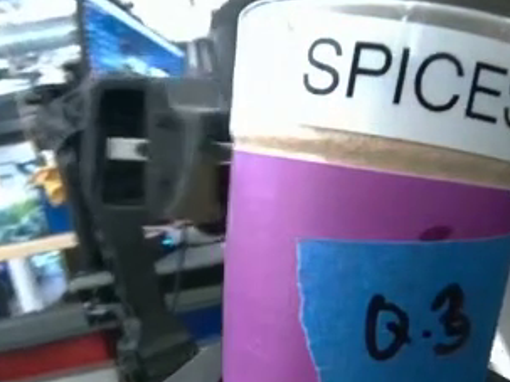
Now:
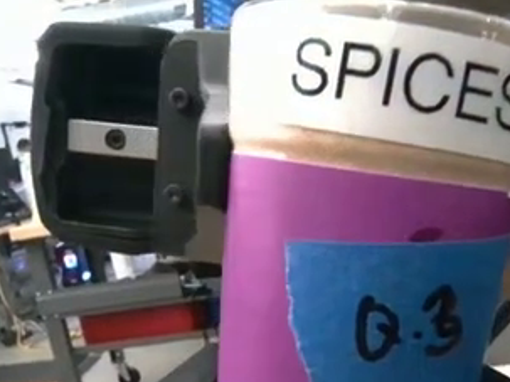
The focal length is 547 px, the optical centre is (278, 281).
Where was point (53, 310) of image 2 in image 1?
out of view
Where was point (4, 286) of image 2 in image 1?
out of view
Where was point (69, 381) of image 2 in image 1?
out of view
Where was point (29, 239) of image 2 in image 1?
out of view
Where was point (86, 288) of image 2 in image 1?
out of view
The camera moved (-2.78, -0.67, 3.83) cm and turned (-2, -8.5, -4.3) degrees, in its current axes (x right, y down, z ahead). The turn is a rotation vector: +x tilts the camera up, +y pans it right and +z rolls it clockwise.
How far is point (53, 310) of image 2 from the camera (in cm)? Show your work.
Match in image 1: out of view, so can't triangulate
Depth by eye ≈ 221.6 cm
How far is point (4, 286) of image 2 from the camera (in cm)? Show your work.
Match in image 1: out of view, so can't triangulate
Depth by eye ≈ 375.7 cm
